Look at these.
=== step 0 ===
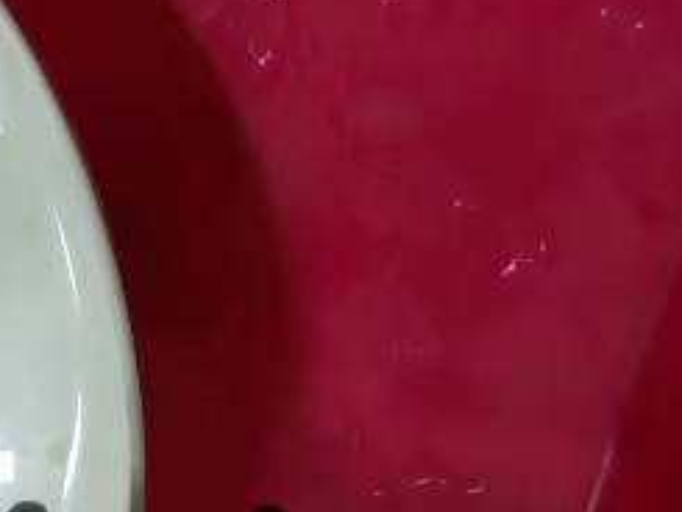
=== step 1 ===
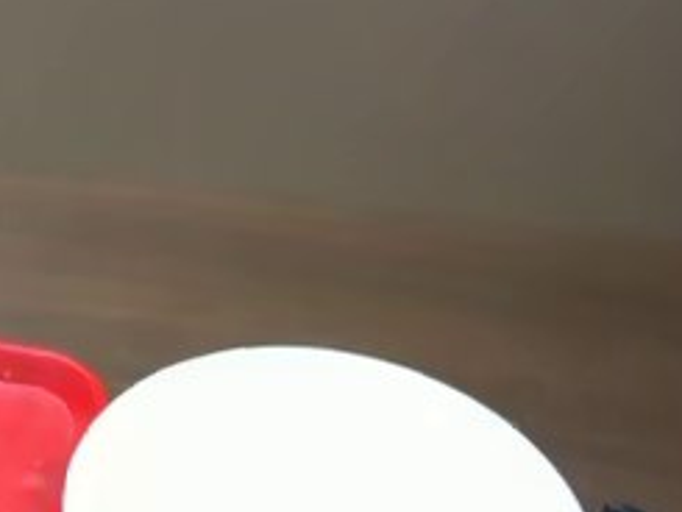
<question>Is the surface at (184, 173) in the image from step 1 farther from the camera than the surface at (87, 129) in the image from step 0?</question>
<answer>Yes.</answer>
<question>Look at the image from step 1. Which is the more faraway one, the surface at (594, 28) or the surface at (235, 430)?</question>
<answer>The surface at (594, 28).</answer>
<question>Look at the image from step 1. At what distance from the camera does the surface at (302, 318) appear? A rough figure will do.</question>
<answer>496 mm.</answer>
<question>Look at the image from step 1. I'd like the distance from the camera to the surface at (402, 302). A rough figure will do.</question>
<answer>525 mm.</answer>
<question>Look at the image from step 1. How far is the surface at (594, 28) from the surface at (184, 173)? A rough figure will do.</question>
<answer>274 mm.</answer>
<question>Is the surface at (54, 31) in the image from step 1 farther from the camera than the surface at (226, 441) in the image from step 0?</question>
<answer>Yes.</answer>
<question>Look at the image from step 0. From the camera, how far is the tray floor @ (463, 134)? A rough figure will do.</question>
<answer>108 mm.</answer>
